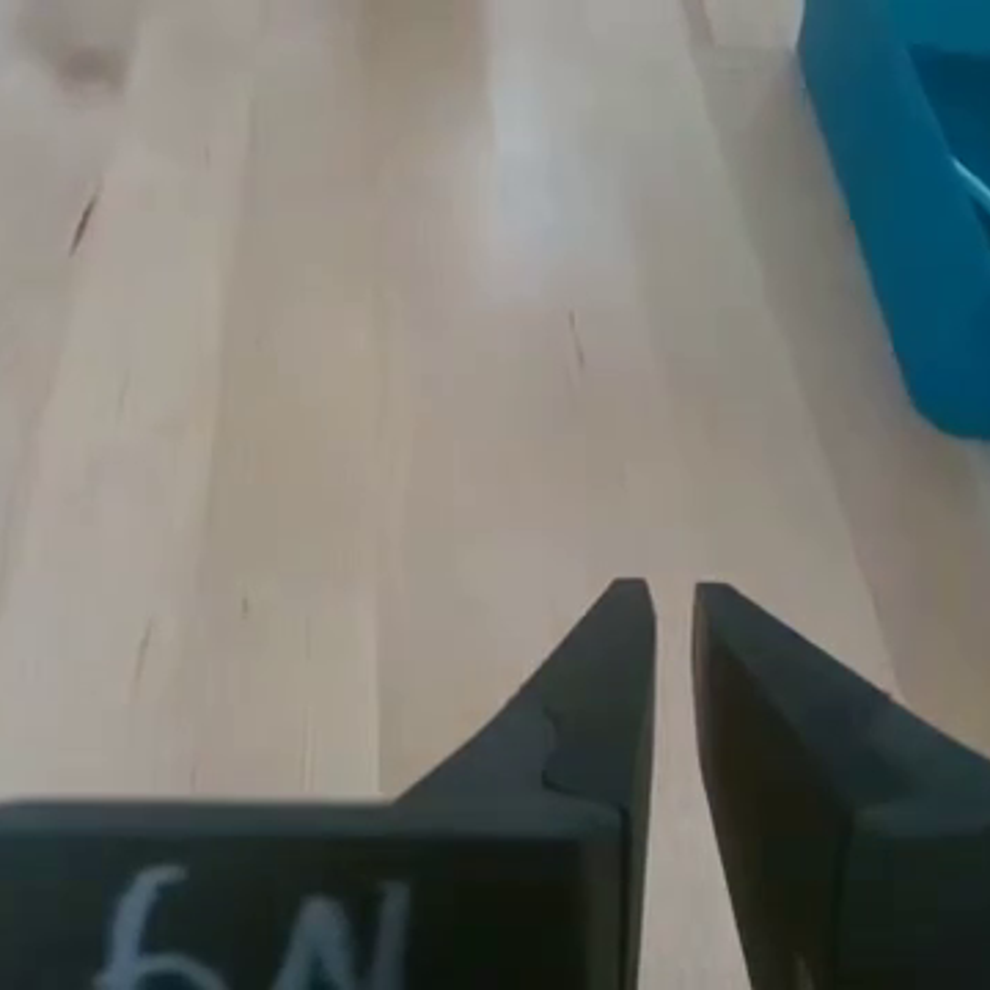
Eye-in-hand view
- In this picture, the blue tray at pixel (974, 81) is left of the gripper or right?
(A) right
(B) left
- (A)
- What is the projected distance from the fingertips to the blue tray along the approach direction?
(A) 100 centimetres
(B) 60 centimetres
(C) 164 centimetres
(D) 37 centimetres
- (D)
